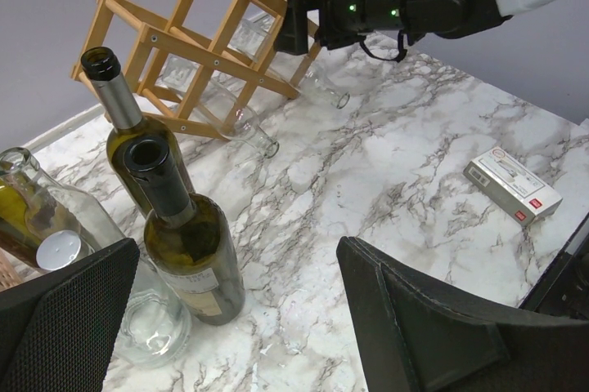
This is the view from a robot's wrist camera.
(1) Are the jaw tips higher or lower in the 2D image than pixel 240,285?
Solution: higher
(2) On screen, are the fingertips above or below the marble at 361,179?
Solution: below
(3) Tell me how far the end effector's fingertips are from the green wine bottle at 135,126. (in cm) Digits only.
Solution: 23.1
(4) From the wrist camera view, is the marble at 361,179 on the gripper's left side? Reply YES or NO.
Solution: NO
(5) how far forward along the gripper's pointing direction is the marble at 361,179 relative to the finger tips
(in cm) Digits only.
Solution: 29.6
